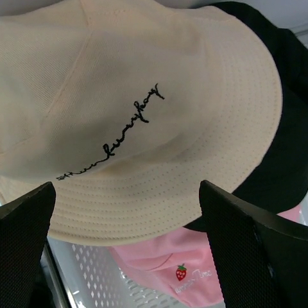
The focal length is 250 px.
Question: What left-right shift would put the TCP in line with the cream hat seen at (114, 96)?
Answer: left: 6 mm

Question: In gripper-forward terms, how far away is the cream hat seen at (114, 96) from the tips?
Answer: approximately 22 mm

